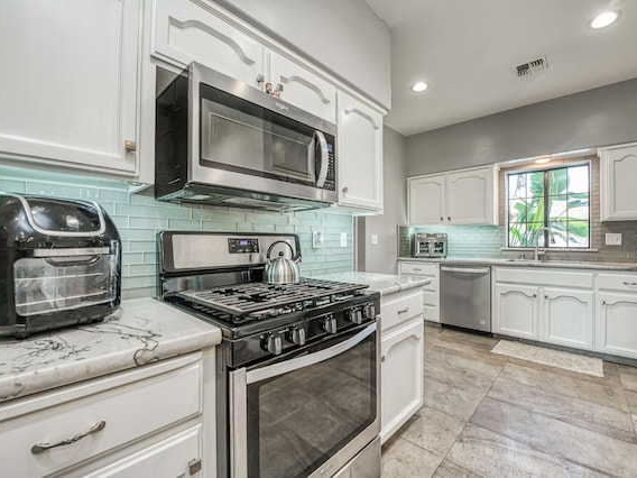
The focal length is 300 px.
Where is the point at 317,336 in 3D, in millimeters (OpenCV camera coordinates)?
(1, 351, 1077)

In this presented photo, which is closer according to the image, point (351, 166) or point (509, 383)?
point (351, 166)

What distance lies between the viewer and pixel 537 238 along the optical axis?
3.51 m

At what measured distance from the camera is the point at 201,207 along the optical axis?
1488 mm

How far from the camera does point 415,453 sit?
62.1 inches

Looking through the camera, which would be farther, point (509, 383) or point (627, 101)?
point (627, 101)

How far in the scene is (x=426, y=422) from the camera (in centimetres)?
183

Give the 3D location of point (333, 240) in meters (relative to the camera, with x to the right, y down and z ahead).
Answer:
(0.12, 0.01, 2.19)

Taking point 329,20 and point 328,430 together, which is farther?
point 329,20

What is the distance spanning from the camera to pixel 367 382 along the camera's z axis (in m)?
1.35

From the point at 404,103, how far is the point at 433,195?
1.30 meters

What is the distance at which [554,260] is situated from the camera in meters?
3.33

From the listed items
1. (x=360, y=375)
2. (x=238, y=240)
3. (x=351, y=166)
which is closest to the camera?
(x=360, y=375)

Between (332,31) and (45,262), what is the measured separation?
1724mm

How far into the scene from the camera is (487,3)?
1.91 metres

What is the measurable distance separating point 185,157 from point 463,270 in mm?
3285

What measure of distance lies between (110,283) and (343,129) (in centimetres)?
142

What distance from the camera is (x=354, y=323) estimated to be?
1241 mm

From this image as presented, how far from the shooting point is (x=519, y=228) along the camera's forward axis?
3676 mm

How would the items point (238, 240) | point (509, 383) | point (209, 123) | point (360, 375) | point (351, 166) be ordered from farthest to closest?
point (509, 383), point (351, 166), point (238, 240), point (360, 375), point (209, 123)

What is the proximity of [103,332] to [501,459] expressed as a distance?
6.25 ft

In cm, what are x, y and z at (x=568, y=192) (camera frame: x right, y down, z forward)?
(293, -55, 336)

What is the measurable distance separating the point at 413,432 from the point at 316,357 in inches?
45.1
